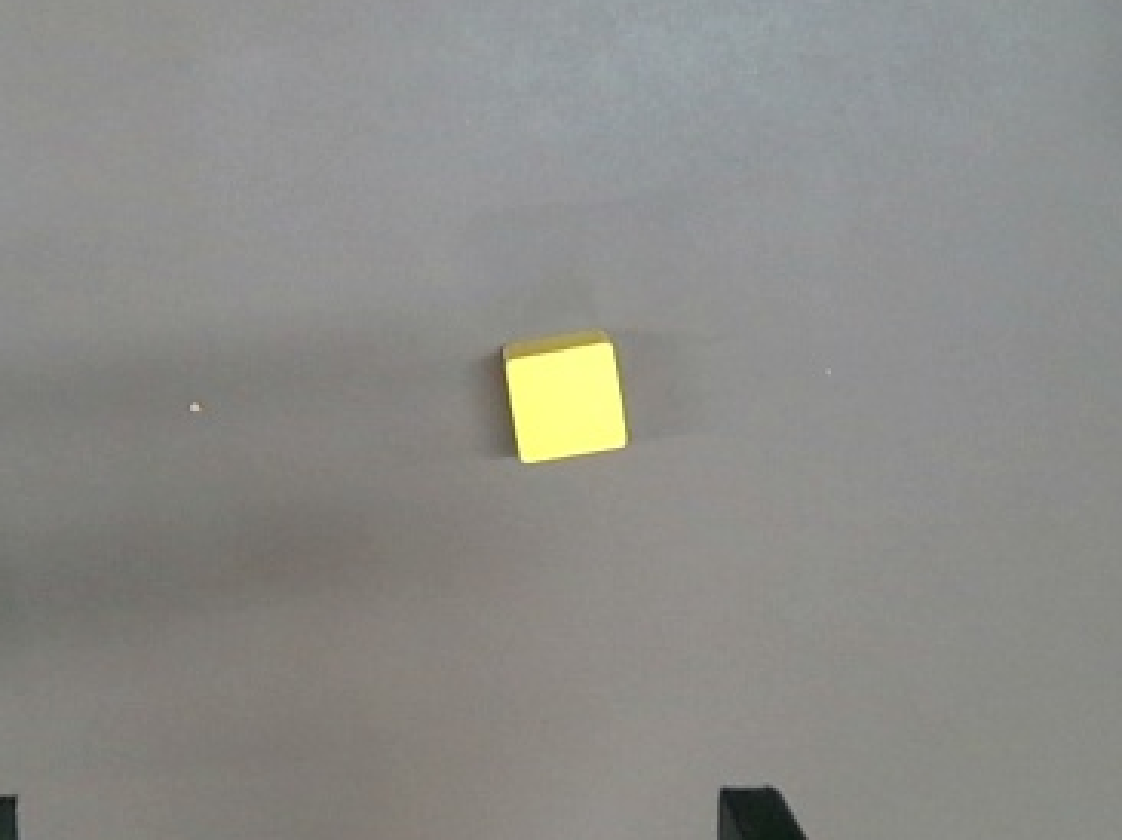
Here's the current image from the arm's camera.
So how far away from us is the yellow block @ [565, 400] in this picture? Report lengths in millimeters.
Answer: Around 543 millimeters
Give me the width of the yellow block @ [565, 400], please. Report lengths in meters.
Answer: Around 0.053 meters
